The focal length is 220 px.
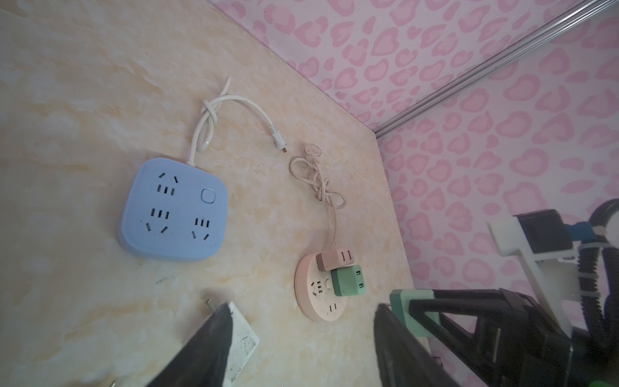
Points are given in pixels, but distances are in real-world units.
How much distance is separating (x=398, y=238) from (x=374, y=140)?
1.119 feet

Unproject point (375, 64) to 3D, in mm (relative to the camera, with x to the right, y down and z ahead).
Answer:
(206, -336, 606)

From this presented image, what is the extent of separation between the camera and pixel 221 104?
35.6 centimetres

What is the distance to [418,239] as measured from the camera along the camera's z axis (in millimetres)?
710

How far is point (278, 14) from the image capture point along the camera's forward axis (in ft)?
1.55

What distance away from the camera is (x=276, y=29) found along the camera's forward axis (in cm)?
49.8

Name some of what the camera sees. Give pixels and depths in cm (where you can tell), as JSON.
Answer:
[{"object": "white plug", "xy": [241, 338], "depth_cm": 23.2}, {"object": "white cord", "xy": [196, 139]}]

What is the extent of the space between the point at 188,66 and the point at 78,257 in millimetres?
278

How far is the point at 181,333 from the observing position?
222mm

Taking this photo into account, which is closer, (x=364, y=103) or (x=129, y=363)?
(x=129, y=363)

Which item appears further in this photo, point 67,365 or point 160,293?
point 160,293

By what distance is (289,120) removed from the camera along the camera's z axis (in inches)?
18.65

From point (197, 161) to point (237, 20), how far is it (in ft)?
1.18

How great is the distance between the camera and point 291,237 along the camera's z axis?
0.37 meters

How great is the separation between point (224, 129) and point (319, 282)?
10.70 inches

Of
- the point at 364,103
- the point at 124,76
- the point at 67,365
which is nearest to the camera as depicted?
the point at 67,365

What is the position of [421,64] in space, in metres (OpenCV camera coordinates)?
(0.343, -0.347, 0.623)

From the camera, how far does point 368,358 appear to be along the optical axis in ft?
1.32
